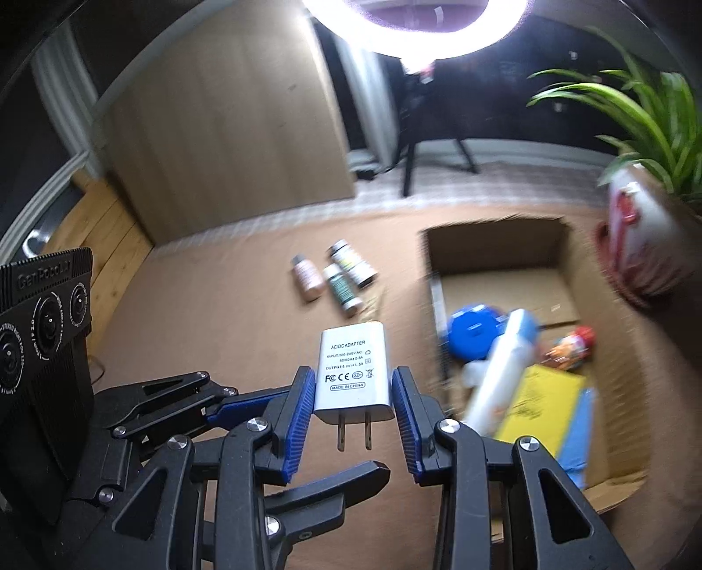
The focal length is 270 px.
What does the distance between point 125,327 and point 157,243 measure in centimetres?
25.7

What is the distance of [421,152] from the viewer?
1.469 ft

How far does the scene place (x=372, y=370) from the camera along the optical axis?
4.54 inches

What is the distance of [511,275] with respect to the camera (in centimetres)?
25.0

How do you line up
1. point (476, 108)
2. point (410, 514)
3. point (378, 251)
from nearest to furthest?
point (410, 514), point (378, 251), point (476, 108)

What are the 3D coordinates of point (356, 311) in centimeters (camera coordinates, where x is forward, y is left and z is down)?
(28.4, -0.5, 0.9)

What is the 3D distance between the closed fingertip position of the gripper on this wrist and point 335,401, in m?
0.023

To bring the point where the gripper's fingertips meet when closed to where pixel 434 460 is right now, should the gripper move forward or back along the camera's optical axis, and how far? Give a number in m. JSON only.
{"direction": "back", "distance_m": 0.063}

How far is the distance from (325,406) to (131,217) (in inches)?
30.13

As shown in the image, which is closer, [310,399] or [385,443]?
[310,399]

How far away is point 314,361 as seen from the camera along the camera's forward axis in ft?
0.869

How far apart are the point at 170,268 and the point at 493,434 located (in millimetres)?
593

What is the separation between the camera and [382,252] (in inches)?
12.75

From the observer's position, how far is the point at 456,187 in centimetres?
37.4

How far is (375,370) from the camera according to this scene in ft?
0.377

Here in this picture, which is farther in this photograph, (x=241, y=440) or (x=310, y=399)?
(x=310, y=399)

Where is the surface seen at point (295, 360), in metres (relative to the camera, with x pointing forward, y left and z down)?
(0.272, 0.058, 0.059)

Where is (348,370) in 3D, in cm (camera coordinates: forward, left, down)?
(11.7, 0.2, 3.0)

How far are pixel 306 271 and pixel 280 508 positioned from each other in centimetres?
27.5

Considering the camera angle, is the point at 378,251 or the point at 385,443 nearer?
the point at 385,443

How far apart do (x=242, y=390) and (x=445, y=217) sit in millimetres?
328

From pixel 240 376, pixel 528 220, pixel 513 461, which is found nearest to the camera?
pixel 513 461

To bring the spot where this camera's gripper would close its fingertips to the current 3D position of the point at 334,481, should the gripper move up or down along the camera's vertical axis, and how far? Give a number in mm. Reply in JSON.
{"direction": "down", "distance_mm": 22}

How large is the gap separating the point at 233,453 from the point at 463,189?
0.425 meters

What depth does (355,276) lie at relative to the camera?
303 mm

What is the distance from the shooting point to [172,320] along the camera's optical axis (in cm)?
37.0

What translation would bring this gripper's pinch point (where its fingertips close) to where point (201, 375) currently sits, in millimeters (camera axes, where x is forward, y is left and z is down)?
(1, 85, 4)
